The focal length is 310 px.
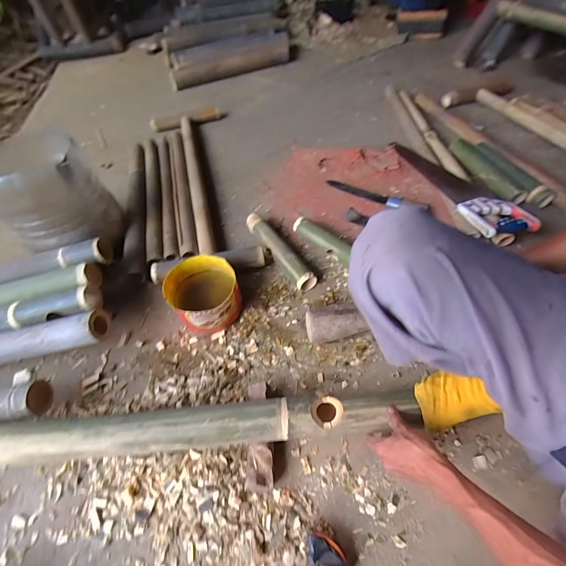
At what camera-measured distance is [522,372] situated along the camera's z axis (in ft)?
0.98

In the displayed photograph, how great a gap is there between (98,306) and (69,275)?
8.8 cm

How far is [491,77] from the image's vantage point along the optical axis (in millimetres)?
1158

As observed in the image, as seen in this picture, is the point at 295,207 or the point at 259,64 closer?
the point at 295,207

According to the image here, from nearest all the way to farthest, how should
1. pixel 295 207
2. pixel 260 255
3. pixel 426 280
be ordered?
pixel 426 280 → pixel 260 255 → pixel 295 207

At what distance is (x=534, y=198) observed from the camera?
2.605 feet

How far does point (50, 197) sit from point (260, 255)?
462 millimetres

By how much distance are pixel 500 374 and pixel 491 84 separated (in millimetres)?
1291

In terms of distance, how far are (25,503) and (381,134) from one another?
50.85 inches

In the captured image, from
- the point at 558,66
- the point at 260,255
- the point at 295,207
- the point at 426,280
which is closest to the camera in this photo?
the point at 426,280

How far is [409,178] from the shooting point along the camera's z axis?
898 millimetres

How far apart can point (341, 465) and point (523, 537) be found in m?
0.28

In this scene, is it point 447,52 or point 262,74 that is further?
point 262,74

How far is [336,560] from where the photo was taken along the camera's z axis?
1.414 feet

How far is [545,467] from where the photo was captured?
384 millimetres

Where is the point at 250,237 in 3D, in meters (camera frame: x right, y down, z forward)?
(-0.086, -0.124, 0.842)

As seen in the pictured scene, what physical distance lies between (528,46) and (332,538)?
1.69 metres

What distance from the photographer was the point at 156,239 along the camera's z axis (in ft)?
2.69

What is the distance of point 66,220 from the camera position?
0.71 m

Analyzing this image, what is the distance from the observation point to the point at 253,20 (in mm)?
1473

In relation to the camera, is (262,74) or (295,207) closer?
(295,207)

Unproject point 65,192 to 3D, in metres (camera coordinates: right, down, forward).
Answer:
(-0.474, -0.198, 0.682)

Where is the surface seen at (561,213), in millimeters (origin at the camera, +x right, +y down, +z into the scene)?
(719, -180, 808)
